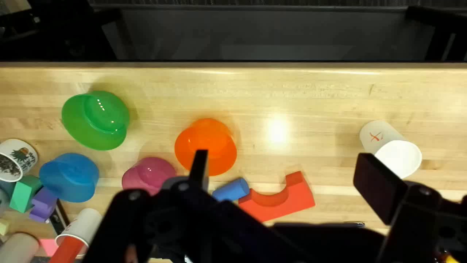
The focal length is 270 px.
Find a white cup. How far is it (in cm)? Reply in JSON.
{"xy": [379, 135], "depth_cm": 45.2}
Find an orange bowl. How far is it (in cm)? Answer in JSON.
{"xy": [208, 143], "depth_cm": 54.2}
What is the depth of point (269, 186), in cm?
59.9
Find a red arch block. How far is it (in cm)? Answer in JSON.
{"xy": [288, 201], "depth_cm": 56.6}
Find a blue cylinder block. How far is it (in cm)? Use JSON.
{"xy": [231, 189], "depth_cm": 56.8}
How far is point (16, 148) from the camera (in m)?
0.56
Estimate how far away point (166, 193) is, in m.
0.11
